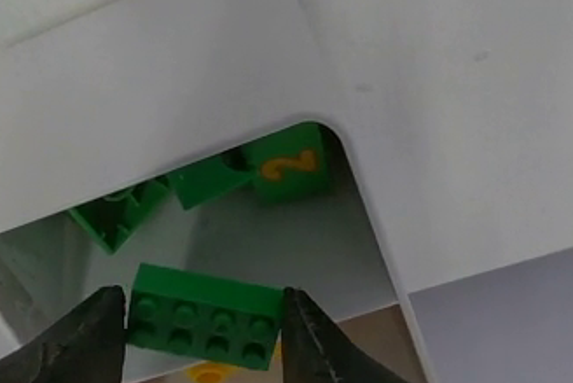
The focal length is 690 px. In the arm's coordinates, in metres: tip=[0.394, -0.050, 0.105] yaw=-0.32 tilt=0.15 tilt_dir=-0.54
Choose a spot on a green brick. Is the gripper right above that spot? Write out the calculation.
Green brick: at (186, 313)
Going straight down, the gripper lands at: (201, 298)
Error right in the image ≈ -0.003 m
Error up in the image ≈ 0.004 m
Image right, in the arm's axes = (cos(yaw), sin(yaw)) = (cos(-0.32), sin(-0.32)) = (0.949, -0.315)
Image up, in the arm's axes = (-sin(yaw), cos(yaw)) = (0.315, 0.949)
Move = error right × image right + error up × image up = -0.003 × (0.949, -0.315) + 0.004 × (0.315, 0.949) = (-0.002, 0.005) m
Target = tip + move = (0.394, -0.050) + (-0.002, 0.005) = (0.392, -0.045) m
Distance to move = √((-0.002)² + 0.005²) = 0.005 m
Lined up (within 0.02 m)? 0.005 < 0.02, so yes
